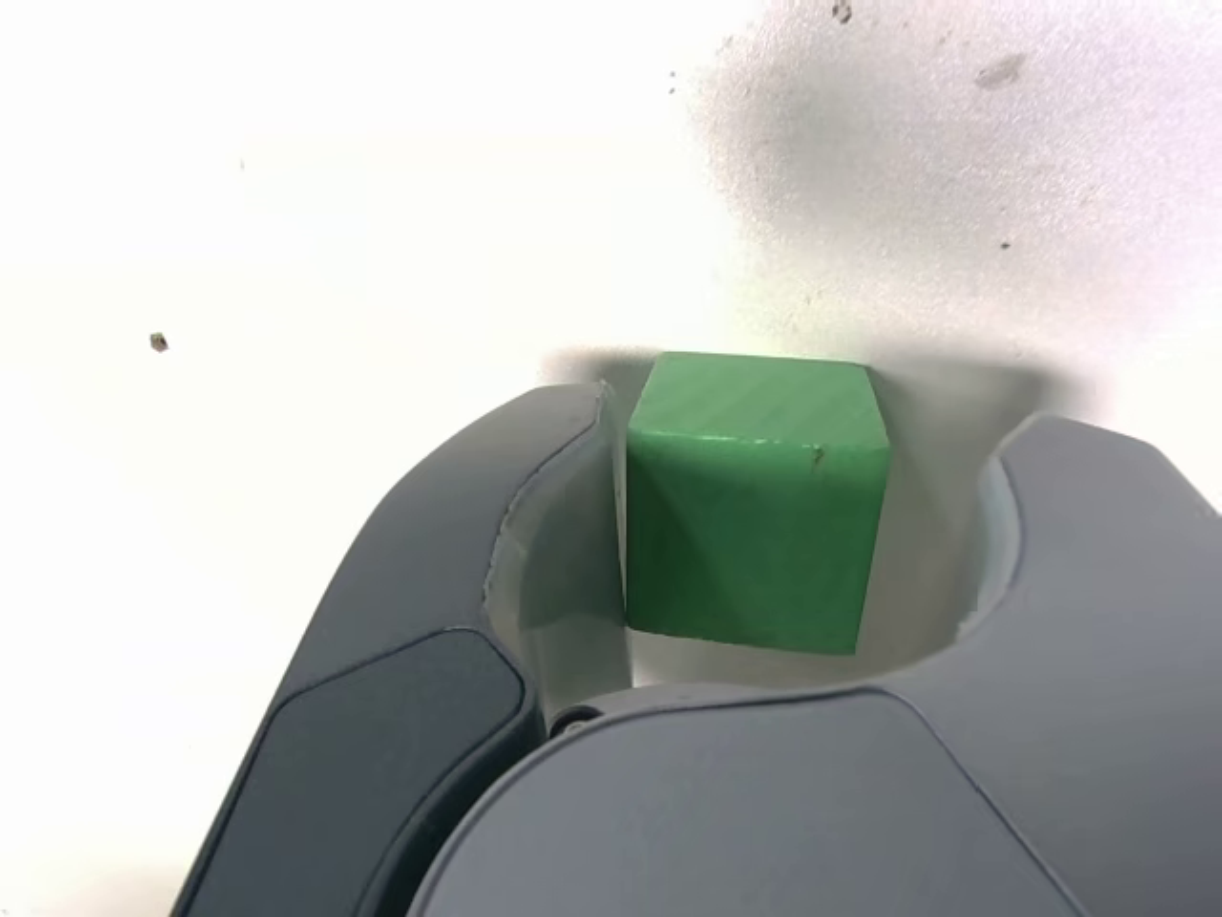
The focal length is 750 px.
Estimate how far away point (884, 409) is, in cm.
14.8
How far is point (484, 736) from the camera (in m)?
0.066
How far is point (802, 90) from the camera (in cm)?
12.7
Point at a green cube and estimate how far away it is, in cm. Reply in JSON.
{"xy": [757, 453], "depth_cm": 11.1}
